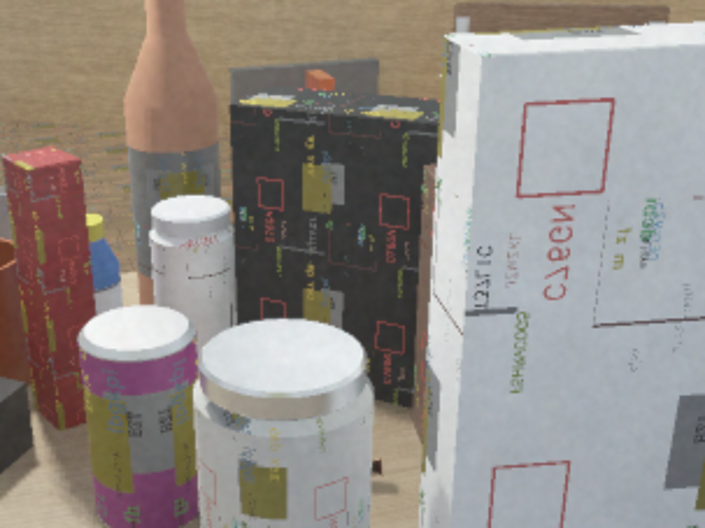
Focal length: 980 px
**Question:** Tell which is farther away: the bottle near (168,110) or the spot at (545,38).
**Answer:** the bottle near (168,110)

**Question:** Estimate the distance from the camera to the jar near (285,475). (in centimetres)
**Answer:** 44 cm

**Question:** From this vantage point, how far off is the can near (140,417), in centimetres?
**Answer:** 52 cm

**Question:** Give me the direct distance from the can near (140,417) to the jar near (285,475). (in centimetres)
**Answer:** 12 cm

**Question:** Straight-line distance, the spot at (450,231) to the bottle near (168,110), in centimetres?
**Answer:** 40 cm

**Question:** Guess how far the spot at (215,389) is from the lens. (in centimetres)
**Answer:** 44 cm

